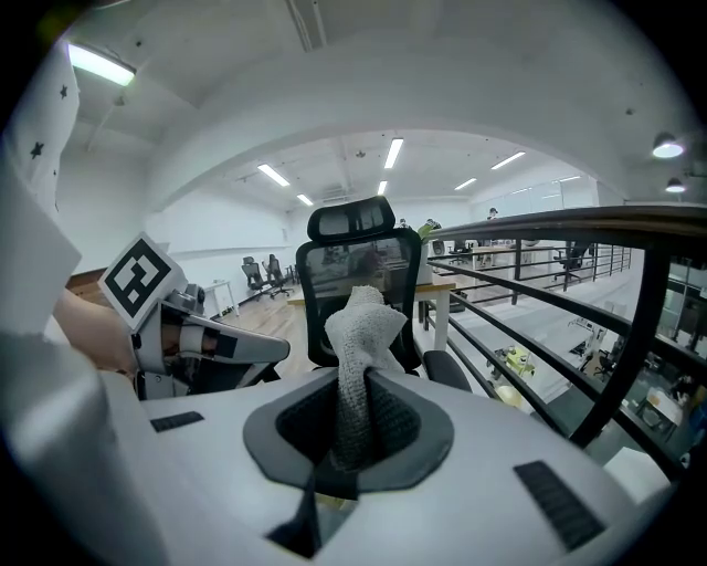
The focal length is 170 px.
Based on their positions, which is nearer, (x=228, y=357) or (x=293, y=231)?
(x=228, y=357)

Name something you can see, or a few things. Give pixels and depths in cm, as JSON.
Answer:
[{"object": "grey knitted cloth", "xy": [361, 331], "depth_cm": 10.9}]

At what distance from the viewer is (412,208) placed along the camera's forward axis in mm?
4939

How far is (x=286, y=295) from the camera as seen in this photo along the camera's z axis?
4.206m

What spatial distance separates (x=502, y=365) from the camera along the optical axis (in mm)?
502

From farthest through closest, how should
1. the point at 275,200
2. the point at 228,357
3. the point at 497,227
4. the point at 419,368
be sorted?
1. the point at 275,200
2. the point at 419,368
3. the point at 497,227
4. the point at 228,357

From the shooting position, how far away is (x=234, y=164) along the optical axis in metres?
1.375

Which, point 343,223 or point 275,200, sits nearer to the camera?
point 343,223

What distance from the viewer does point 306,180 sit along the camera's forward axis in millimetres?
4294

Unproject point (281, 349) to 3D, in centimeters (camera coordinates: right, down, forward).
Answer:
(-7.7, 6.8, 16.0)

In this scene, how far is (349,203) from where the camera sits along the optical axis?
655 mm

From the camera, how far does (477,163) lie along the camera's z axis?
3215 mm

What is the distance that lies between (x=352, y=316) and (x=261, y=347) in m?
0.101

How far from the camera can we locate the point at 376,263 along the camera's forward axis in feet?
2.031

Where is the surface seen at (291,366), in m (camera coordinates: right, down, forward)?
(-0.576, 0.739, 1.374)

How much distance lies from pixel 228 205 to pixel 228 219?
0.368 meters

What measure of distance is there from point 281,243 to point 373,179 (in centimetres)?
373.6

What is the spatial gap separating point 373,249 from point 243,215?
4796 mm
